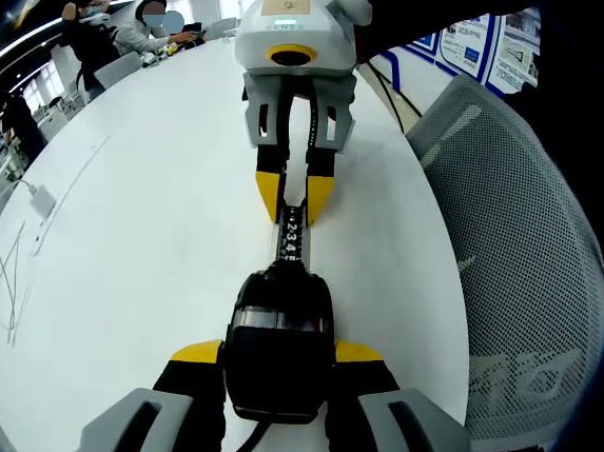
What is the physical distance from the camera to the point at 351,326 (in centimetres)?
16.1

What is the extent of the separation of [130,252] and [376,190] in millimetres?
278

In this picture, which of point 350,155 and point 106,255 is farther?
point 350,155

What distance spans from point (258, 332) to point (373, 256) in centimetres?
15.0

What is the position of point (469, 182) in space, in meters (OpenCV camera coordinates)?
(0.220, -0.060, 0.228)

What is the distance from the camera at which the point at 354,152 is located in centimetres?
28.2

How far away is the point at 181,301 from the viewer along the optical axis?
0.521 feet

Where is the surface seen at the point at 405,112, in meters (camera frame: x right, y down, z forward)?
(1.120, -1.223, 1.986)

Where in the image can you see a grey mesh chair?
(510, 269)

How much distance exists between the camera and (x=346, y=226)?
0.21 m

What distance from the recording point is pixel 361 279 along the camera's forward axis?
0.18 metres

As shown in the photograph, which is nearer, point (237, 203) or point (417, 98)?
point (237, 203)

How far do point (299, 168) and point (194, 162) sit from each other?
0.448ft

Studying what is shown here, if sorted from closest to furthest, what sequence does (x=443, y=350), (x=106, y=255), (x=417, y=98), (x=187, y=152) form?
1. (x=443, y=350)
2. (x=106, y=255)
3. (x=187, y=152)
4. (x=417, y=98)

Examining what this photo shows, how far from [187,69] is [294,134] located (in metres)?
0.68

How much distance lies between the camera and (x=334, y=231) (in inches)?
8.27

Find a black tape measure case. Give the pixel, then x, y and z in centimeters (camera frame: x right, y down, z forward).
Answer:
(279, 342), at (-0.7, 4.2, 7.2)

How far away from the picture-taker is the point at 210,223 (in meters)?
0.20

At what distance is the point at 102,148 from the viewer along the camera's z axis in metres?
0.30
